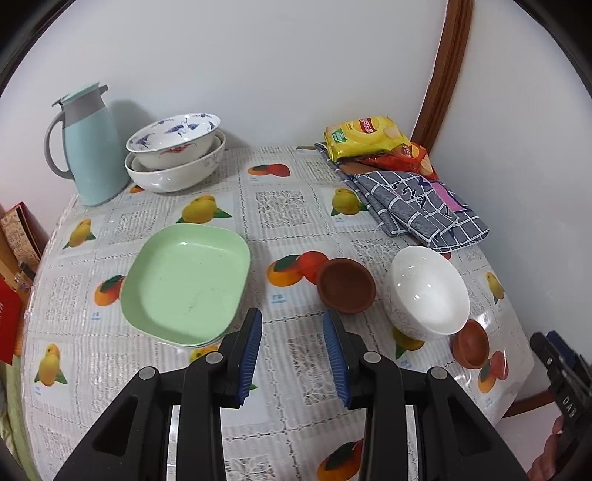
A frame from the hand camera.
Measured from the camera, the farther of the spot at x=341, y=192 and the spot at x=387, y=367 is the spot at x=341, y=192.
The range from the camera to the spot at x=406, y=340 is 9.5 inches.
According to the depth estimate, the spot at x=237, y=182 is 15.0 inches from the camera.
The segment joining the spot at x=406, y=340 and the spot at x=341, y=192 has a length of 10.7 inches.
